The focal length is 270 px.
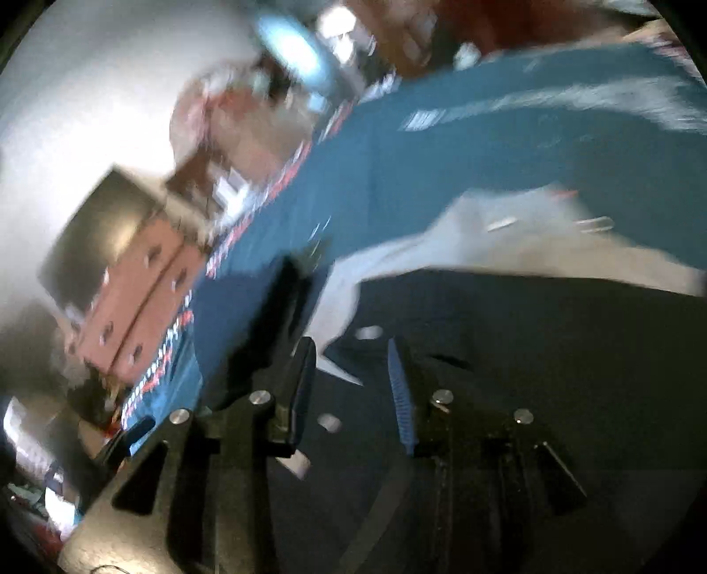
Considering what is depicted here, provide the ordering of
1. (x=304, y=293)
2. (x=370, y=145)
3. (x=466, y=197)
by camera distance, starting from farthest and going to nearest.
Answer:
1. (x=370, y=145)
2. (x=304, y=293)
3. (x=466, y=197)

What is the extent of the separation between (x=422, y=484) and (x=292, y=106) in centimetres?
218.0

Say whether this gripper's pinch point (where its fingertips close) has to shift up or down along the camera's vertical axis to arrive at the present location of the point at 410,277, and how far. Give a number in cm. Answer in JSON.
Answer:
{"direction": "up", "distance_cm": 4.1}

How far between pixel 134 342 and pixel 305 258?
115.7 cm

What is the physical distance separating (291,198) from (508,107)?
0.550m

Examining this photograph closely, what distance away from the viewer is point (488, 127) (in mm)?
360

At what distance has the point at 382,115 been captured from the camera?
2.295 feet

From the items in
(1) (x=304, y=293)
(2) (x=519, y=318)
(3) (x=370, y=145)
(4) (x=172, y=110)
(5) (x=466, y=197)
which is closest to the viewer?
(2) (x=519, y=318)

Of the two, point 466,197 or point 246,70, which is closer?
point 466,197

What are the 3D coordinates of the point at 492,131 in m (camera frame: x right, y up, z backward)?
(0.236, 0.244, -0.347)

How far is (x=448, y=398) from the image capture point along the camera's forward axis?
0.073 meters

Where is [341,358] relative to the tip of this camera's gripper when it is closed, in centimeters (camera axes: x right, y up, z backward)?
(-0.7, -4.2, -14.4)

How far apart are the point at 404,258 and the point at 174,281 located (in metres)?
1.258

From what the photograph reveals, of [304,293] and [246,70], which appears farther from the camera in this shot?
[246,70]

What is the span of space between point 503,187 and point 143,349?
1468mm

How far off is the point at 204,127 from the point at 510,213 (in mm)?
1814

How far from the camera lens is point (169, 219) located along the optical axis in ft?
3.976

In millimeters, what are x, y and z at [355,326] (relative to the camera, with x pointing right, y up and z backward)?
(8, -48, -288)

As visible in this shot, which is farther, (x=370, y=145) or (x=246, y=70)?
(x=246, y=70)

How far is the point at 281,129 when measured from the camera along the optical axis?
1.616 metres

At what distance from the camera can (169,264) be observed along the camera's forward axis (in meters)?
1.145

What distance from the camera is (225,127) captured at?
4.528 ft

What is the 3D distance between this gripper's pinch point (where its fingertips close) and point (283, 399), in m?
0.053

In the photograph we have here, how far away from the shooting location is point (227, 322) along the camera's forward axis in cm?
45.7

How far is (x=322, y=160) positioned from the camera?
0.721 m

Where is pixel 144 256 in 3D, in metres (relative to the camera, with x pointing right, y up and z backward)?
(-1.010, 0.128, -1.077)

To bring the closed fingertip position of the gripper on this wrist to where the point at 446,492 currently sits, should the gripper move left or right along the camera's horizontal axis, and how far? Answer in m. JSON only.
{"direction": "right", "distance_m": 0.021}
